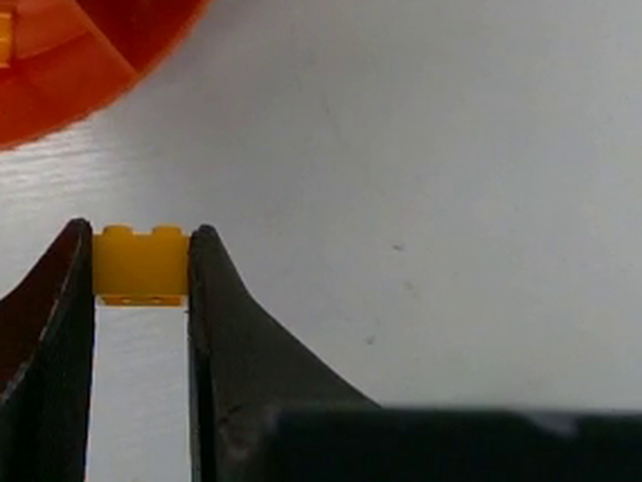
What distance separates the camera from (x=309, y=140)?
11.64 inches

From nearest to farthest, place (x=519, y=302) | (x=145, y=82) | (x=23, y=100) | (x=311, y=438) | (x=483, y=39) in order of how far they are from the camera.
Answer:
(x=311, y=438) → (x=23, y=100) → (x=145, y=82) → (x=483, y=39) → (x=519, y=302)

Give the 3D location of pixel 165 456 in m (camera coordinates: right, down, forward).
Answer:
(-0.006, 0.008, 0.034)

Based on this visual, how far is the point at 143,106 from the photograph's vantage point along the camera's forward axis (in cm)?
27.8

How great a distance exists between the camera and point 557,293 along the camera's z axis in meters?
0.341

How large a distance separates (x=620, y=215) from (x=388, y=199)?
0.085 m

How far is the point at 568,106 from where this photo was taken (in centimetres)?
31.2

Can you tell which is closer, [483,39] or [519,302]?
[483,39]

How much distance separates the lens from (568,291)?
34.1cm

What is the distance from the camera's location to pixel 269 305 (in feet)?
1.041

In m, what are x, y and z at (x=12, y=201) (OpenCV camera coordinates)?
(-0.102, -0.012, 0.281)

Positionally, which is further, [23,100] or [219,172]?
[219,172]

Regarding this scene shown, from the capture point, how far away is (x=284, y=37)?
0.280 meters

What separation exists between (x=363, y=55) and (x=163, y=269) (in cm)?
18.5

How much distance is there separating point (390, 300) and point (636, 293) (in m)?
0.092

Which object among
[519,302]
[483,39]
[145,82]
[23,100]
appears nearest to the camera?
[23,100]

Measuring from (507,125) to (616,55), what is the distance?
4.2cm

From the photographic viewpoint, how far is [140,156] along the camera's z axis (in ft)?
0.934

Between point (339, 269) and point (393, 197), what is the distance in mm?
32

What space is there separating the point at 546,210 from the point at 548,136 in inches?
1.08

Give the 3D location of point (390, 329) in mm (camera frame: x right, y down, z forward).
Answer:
(24, 31, 332)

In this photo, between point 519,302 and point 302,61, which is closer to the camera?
point 302,61

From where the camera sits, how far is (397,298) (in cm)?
32.7
